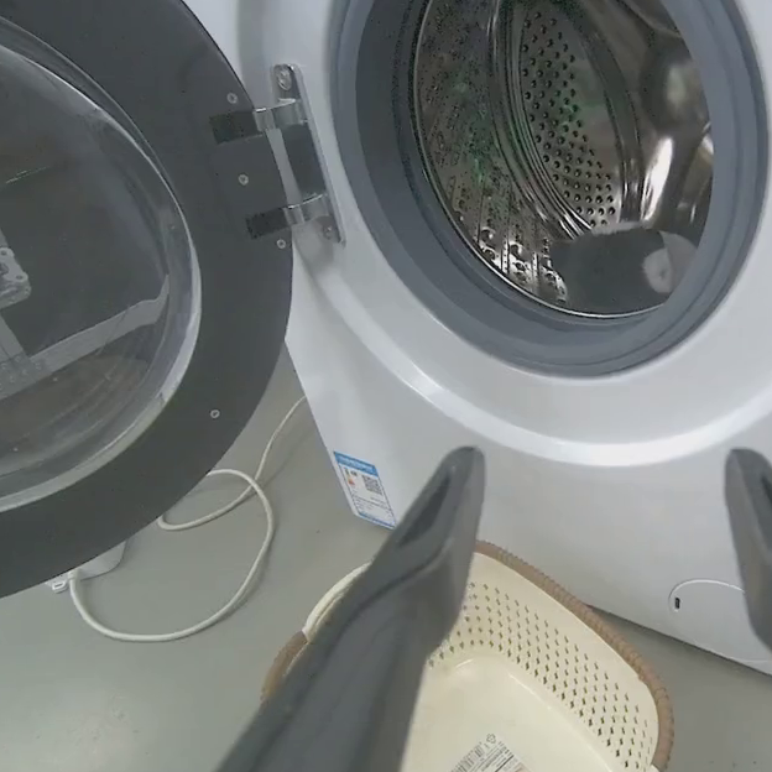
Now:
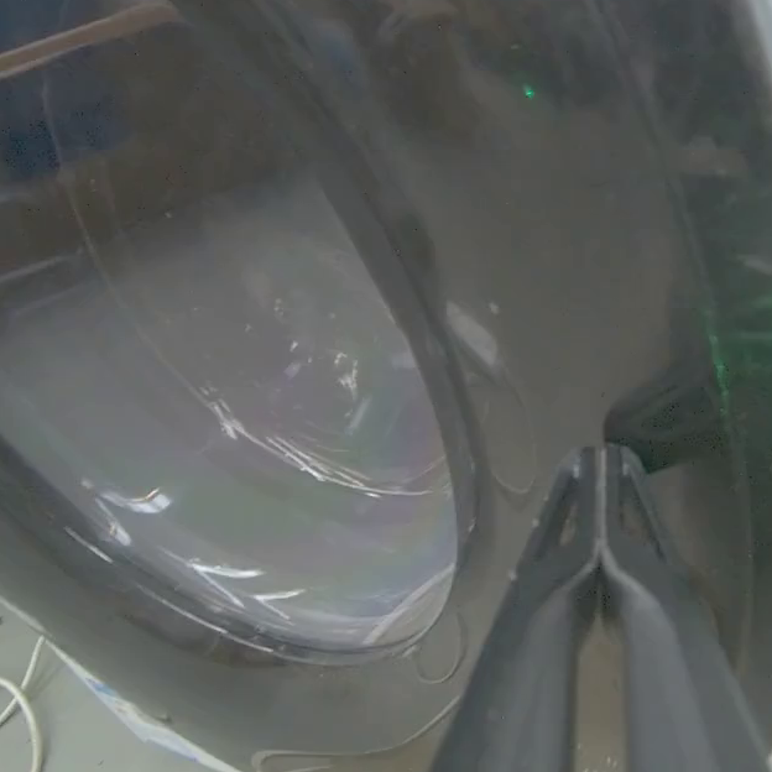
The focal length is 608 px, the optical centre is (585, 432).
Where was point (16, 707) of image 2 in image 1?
[252, 491]
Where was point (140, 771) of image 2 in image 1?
[348, 538]
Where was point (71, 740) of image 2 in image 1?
[294, 516]
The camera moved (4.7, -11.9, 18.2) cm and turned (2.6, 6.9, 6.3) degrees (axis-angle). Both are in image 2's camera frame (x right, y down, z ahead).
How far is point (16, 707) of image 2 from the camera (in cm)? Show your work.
Match in image 1: (252, 491)
Lens distortion: too large to triangulate
Estimated depth: about 64.8 cm
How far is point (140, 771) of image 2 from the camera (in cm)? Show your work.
Match in image 1: (348, 538)
Lens distortion: too large to triangulate
Estimated depth: about 57.7 cm
